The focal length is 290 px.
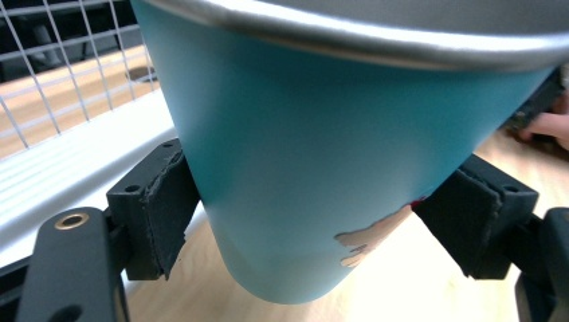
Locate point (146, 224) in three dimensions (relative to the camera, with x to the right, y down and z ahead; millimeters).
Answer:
(-34, 16, 71)

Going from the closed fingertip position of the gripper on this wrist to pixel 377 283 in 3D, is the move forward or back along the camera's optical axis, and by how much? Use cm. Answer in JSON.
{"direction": "forward", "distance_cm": 8.7}

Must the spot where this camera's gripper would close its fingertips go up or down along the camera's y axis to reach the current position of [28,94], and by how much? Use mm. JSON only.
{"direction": "up", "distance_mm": 75}

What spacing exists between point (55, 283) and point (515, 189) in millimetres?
101

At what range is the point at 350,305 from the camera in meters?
0.185

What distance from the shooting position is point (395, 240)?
9.00 inches

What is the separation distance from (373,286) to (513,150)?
11.55 inches

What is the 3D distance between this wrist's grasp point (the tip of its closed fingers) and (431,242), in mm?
174

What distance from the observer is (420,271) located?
211 mm

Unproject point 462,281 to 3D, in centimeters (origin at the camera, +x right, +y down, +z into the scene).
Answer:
(12.8, 8.6, 20.8)

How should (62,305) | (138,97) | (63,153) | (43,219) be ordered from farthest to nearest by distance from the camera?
(138,97)
(63,153)
(43,219)
(62,305)

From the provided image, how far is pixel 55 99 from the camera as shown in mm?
317

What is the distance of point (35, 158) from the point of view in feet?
0.730

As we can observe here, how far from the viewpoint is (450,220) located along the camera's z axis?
0.280 feet

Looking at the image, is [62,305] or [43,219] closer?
[62,305]

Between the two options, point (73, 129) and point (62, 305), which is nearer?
point (62, 305)

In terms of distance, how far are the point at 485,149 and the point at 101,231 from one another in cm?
40.6

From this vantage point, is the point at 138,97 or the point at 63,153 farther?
the point at 138,97

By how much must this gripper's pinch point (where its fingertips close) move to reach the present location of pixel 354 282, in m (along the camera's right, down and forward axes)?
(0.038, 0.080, 0.085)

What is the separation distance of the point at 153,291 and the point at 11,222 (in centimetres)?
10.0

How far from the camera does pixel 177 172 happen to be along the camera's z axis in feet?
0.279

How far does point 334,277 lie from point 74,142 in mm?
247

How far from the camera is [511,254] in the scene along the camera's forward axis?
0.074 m

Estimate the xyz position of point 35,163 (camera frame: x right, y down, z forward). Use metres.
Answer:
(-0.189, 0.001, 0.219)

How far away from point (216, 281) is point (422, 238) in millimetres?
163

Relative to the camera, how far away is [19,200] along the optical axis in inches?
7.58

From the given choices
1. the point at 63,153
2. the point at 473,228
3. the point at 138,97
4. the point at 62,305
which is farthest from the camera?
the point at 138,97
